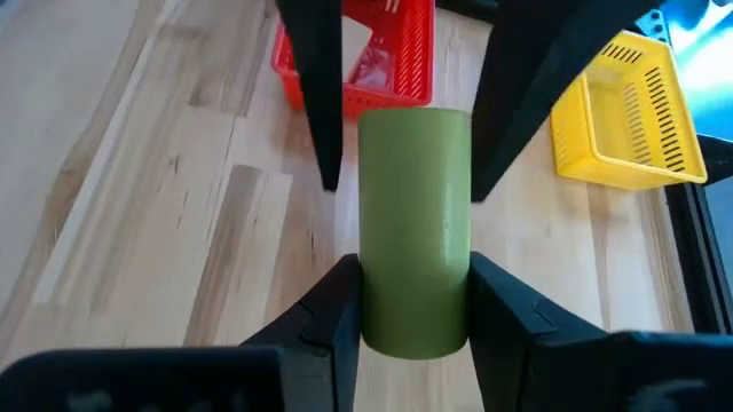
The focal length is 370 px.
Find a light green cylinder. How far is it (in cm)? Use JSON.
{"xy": [415, 196], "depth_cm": 8.8}
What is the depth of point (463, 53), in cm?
36.5
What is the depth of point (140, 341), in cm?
22.0
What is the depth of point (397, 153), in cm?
8.9
